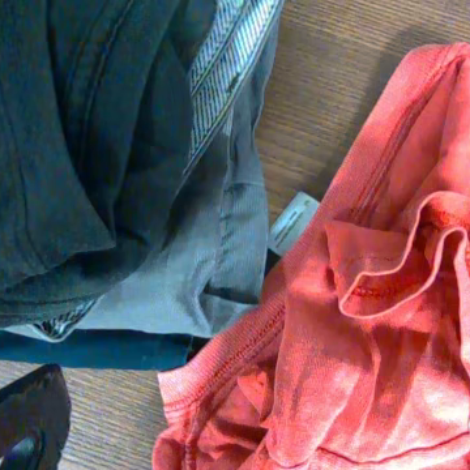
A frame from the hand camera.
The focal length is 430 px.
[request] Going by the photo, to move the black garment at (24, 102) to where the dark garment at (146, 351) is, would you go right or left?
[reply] Right
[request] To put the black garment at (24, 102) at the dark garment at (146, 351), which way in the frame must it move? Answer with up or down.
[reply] Down
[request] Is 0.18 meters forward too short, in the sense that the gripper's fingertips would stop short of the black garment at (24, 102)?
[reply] No
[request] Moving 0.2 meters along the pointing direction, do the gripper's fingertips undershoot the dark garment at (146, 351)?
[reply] No
